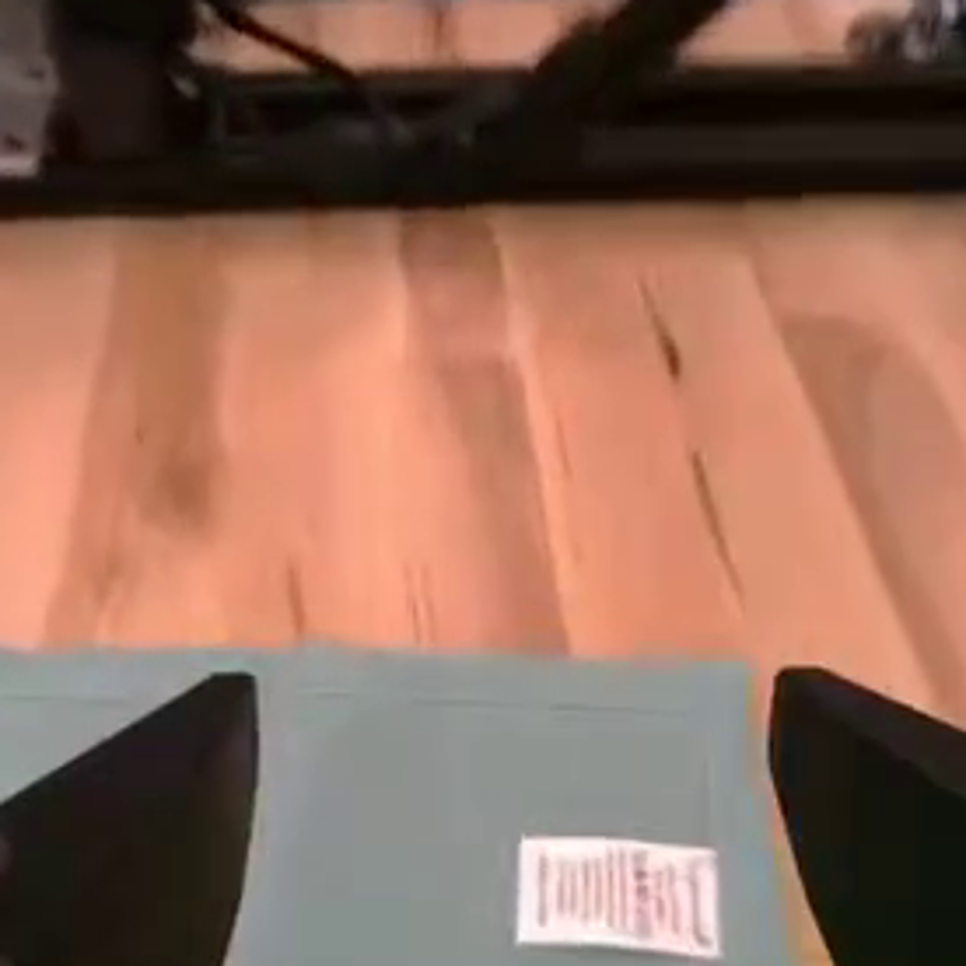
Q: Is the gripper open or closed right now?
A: Open
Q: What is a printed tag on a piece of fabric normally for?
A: Giving product or care information
Q: Kindly provide the distance between the white label at pixel <614, 894> and the napkin at pixel <446, 810>. A rough figure will do. Spell it out.
A: four centimetres
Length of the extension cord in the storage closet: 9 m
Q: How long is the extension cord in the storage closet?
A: 9 m
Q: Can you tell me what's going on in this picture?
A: A gripper's two black fingers are over a grey-green cloth with a white printed tag, lying on a wooden surface with dark equipment behind it.
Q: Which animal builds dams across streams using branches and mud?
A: The beaver
